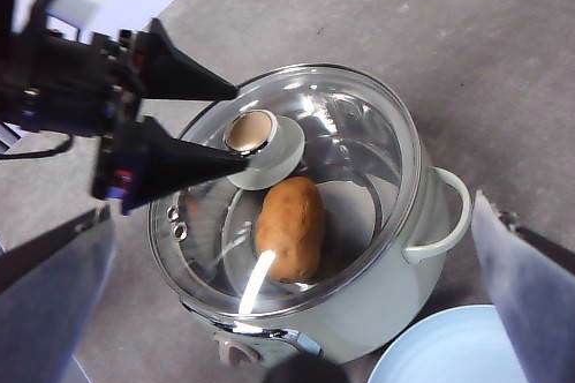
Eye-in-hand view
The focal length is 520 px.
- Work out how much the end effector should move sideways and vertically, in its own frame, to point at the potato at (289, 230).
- Aligning the claw with the potato at (289, 230) in the tool frame takes 0.7 centimeters left and 17.2 centimeters down.
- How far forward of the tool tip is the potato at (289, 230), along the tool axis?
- The forward offset of the potato at (289, 230) from the gripper's fingertips along the gripper's pointing direction is 25.5 centimeters.
